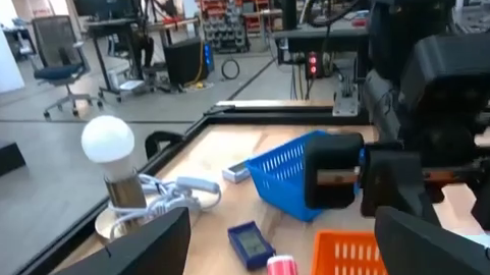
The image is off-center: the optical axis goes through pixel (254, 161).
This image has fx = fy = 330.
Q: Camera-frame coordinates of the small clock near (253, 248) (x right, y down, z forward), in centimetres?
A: -0.2, 9.4, 35.8
